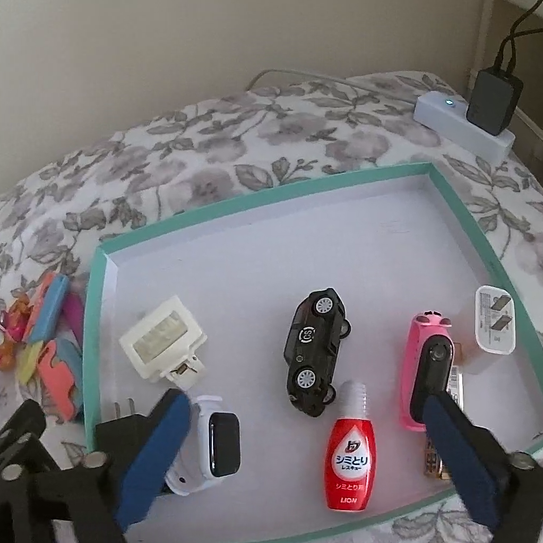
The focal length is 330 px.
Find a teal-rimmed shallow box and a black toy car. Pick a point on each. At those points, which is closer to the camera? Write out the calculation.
Teal-rimmed shallow box: at (473, 225), depth ≈ 21.7 cm
Black toy car: at (314, 352), depth ≈ 17.7 cm
Comparison: 17.7 < 21.7
Closer to the camera: black toy car
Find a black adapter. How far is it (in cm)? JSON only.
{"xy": [124, 429], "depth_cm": 16.6}
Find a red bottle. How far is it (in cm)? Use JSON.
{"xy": [348, 464], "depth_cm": 15.8}
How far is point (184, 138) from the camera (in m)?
0.340
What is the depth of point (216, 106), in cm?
37.0
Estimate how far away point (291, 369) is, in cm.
17.6
